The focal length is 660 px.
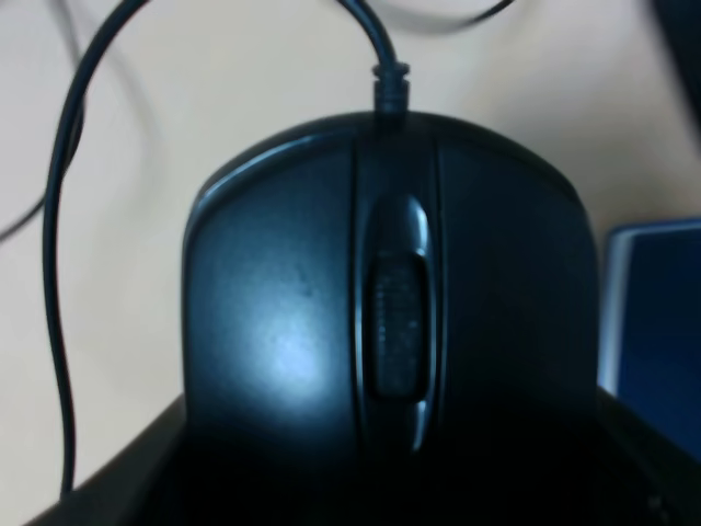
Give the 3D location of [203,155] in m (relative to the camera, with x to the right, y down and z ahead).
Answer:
(-0.058, -0.041, 0.265)

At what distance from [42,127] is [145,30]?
5.5 cm

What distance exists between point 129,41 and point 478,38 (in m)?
0.132

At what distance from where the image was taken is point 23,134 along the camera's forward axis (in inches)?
10.22

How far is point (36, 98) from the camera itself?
0.256 meters

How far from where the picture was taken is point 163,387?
290mm

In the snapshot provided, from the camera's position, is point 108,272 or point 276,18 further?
point 108,272

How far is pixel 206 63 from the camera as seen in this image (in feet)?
0.840

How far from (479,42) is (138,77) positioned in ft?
0.431

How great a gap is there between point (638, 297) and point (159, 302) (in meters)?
0.197

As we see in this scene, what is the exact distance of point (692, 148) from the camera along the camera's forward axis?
10.75 inches

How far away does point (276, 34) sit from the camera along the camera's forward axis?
254 mm

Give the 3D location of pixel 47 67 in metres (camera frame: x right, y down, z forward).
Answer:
(-0.114, -0.072, 0.254)

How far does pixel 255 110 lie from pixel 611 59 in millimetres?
140

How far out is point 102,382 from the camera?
0.944 ft

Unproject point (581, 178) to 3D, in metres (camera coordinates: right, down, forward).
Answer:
(0.095, -0.033, 0.274)

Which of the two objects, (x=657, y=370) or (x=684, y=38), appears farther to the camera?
(x=657, y=370)

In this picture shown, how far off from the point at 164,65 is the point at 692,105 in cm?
20.8

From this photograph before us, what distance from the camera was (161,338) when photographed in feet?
0.931

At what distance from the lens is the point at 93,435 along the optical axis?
0.964ft

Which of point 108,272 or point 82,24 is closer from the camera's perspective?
point 82,24
